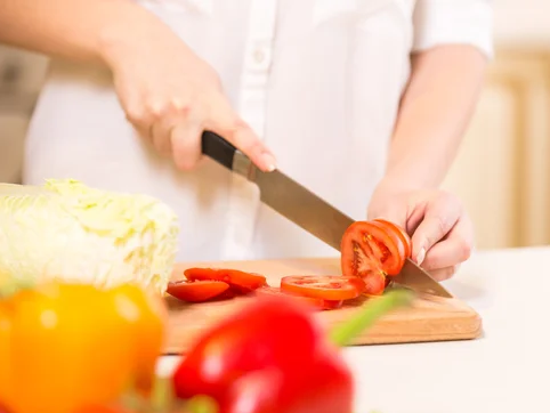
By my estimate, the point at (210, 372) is 0.7 m from the camera.
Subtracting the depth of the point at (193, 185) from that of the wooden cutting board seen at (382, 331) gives -0.3 m.
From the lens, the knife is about 1.2 m away.
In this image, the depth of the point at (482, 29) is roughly 1.4 m.
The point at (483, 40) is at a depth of 1.4 m.
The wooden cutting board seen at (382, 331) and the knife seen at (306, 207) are 0.2 m apart.
